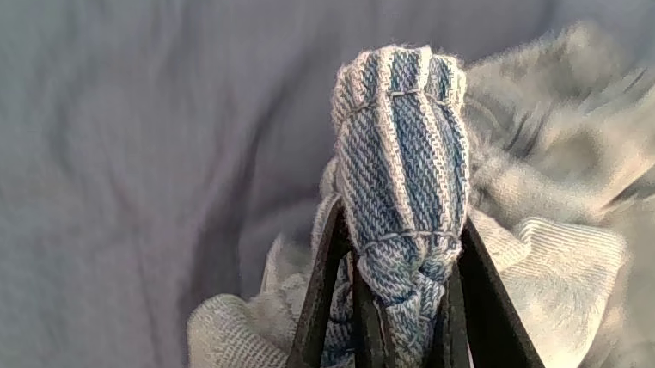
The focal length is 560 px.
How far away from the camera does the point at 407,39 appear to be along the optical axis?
31.9 cm

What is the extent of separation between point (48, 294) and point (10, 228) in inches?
1.33

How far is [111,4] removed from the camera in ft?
0.89

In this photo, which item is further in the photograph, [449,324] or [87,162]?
[87,162]

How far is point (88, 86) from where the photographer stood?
0.26 meters

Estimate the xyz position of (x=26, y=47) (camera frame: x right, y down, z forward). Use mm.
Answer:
(-134, -60, 256)

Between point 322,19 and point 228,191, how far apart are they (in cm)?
10.6

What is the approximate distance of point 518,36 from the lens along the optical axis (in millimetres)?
341

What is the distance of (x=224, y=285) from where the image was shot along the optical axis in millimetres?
261

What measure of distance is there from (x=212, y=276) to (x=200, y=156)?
0.06 meters

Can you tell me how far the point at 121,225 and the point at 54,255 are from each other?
3.1cm

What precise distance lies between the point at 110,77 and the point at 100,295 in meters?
0.10

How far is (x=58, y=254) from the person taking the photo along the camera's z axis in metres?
0.25

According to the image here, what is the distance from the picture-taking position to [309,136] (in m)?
0.29

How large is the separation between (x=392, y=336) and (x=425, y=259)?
0.047 feet

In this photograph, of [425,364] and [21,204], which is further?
[21,204]

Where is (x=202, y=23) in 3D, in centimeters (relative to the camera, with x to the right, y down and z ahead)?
(-6.1, -7.8, 28.2)

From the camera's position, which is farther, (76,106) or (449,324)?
(76,106)

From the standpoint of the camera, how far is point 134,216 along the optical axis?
0.26 m

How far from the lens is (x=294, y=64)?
0.962ft

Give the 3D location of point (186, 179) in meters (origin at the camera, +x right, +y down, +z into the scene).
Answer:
(-0.066, -0.002, 0.267)
